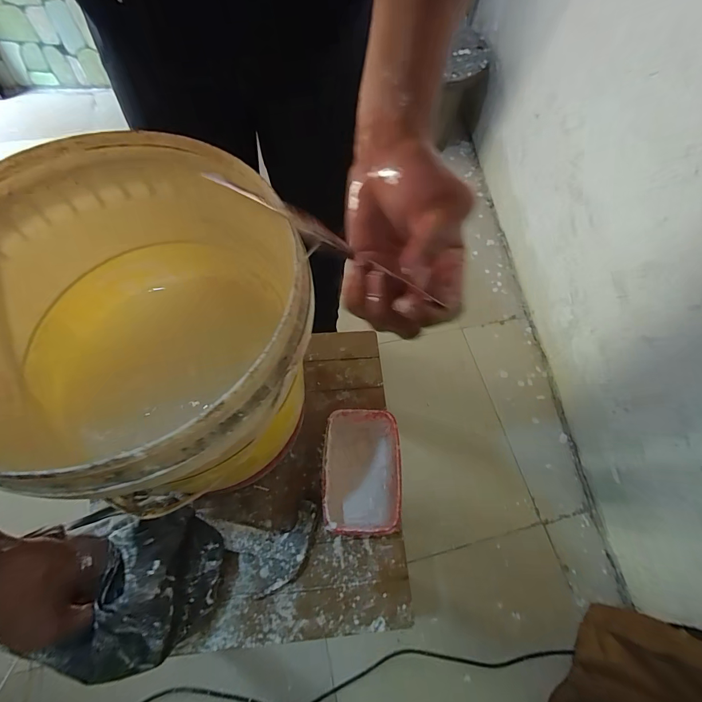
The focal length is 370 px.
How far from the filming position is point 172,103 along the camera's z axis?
16.55 inches

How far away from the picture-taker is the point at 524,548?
3.139 ft

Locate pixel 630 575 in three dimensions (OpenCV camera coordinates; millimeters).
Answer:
(687, 553, 912)

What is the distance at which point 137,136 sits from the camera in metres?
0.346

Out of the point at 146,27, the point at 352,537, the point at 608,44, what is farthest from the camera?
the point at 608,44

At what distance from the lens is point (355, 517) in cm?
53.6

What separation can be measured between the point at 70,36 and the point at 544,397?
234.9 centimetres

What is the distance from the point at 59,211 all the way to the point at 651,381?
1.094 meters

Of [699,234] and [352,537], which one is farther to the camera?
[699,234]

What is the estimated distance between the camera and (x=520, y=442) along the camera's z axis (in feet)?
3.592

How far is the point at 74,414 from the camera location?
0.422 m

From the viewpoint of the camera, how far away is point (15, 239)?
0.354 metres

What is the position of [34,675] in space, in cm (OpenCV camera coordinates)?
(-66.6, 68.5, 78.0)

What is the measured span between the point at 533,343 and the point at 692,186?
60.3 cm

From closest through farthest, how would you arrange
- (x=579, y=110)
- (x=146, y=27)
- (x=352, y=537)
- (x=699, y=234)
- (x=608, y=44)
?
(x=146, y=27)
(x=352, y=537)
(x=699, y=234)
(x=608, y=44)
(x=579, y=110)

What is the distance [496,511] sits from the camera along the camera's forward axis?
0.969 metres

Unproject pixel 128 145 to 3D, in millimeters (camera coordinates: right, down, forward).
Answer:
(-211, -195, 352)

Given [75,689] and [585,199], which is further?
[585,199]

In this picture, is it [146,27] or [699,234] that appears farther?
[699,234]

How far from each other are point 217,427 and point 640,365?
3.209 feet

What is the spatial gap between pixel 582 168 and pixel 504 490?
2.986 feet

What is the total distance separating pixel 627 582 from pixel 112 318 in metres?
1.249

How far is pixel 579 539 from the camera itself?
3.202 ft
